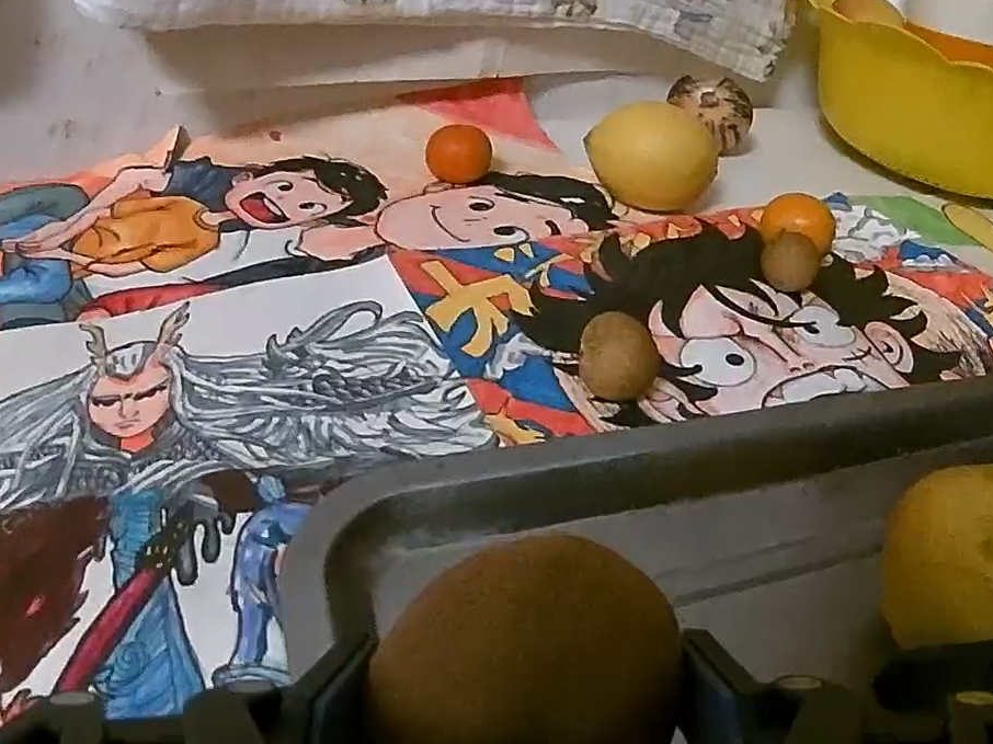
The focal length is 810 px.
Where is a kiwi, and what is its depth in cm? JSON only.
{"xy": [518, 698], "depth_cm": 12.2}
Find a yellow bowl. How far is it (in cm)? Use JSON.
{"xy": [963, 129], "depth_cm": 39.8}
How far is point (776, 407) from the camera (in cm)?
25.2
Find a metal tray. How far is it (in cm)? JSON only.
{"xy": [756, 515], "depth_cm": 23.2}
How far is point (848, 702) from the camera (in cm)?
10.2
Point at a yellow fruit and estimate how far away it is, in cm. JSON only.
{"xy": [982, 550], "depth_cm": 15.4}
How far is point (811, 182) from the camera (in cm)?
44.4
